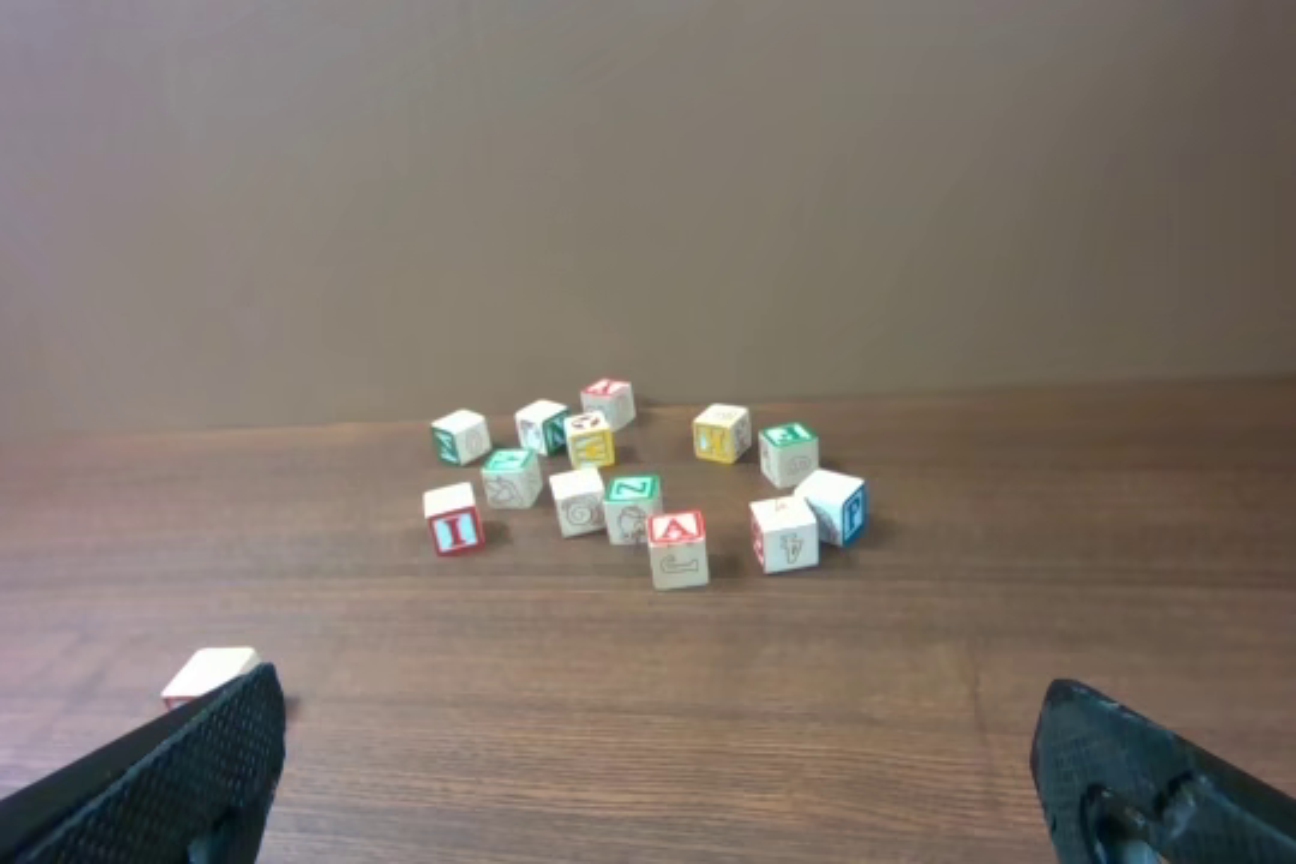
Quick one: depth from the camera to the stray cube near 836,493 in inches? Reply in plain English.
From where the picture was taken, the stray cube near 836,493 is about 17.2 inches away.

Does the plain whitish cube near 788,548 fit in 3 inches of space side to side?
yes

